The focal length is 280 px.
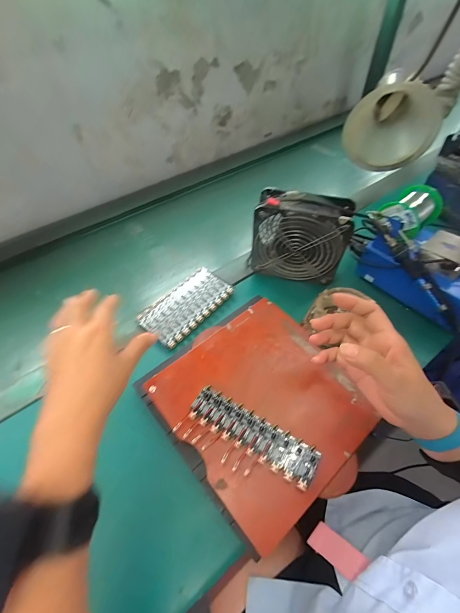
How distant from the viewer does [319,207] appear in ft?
1.388

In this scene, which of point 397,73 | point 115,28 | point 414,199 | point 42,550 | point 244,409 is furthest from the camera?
point 397,73

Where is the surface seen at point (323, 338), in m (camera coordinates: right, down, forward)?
(0.110, 0.037, 0.334)

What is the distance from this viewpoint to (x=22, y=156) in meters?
0.597

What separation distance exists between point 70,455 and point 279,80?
1.089 meters

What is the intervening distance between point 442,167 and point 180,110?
62.2 cm

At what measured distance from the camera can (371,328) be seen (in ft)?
1.000

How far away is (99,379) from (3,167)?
0.607 meters

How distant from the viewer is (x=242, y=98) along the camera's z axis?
0.823 metres

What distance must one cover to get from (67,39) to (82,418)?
0.692m

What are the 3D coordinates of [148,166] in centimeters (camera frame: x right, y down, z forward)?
(-21.4, -36.6, 74.4)

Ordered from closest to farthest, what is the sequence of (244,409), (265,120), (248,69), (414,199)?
1. (244,409)
2. (414,199)
3. (248,69)
4. (265,120)

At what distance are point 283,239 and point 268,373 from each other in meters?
0.216

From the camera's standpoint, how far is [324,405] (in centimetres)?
36.5

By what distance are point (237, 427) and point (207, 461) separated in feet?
0.163

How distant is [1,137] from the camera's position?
0.567 meters

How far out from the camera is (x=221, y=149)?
90.4 cm

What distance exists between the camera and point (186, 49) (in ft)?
2.200

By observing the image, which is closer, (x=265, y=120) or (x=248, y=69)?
(x=248, y=69)

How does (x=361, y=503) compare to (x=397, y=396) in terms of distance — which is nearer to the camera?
(x=397, y=396)

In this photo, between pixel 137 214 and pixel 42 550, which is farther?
pixel 137 214

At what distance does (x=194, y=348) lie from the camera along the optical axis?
1.359ft

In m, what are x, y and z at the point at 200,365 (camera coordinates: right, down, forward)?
(-0.041, 0.081, 0.392)
